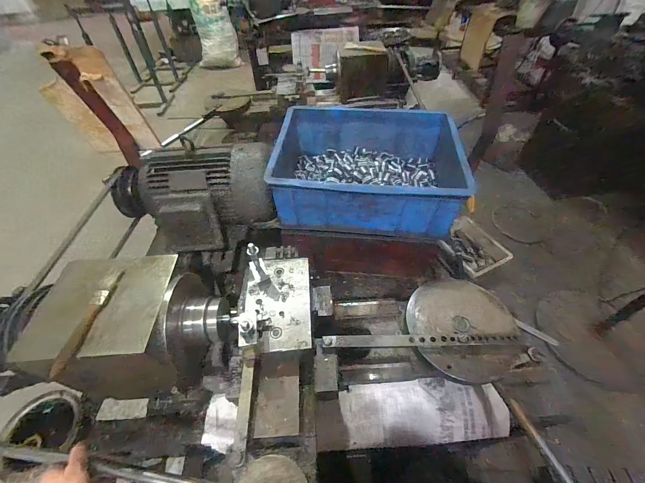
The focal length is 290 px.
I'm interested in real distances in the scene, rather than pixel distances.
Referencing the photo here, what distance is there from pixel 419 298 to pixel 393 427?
0.816ft

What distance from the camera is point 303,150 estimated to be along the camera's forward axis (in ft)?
2.654

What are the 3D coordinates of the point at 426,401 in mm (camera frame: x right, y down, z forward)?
(196, 303, 547)

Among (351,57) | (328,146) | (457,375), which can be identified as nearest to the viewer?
(457,375)

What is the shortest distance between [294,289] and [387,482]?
0.390 metres

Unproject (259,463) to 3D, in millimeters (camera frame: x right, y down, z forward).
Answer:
(-83, 294, 381)

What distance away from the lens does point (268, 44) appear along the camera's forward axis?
233.3cm

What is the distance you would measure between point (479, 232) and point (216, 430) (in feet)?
2.602

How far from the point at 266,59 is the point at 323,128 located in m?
2.057

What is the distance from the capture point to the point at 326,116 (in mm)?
788

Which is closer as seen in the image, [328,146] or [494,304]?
[494,304]

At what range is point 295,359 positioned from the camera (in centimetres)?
47.6

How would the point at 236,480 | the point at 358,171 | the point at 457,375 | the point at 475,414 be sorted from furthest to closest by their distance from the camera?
1. the point at 358,171
2. the point at 475,414
3. the point at 457,375
4. the point at 236,480

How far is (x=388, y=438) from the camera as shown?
1.795 ft

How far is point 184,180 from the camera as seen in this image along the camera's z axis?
635 mm

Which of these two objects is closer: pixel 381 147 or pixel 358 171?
pixel 358 171

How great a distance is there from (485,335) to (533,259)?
167.3 cm

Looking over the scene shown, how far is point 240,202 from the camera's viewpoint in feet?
2.174

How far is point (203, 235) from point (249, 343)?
324mm

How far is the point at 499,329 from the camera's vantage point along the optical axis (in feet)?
1.672

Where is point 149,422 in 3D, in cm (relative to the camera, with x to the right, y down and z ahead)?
(-34.7, 36.5, 58.0)

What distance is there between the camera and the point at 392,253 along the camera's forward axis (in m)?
0.709

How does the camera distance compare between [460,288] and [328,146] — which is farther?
[328,146]
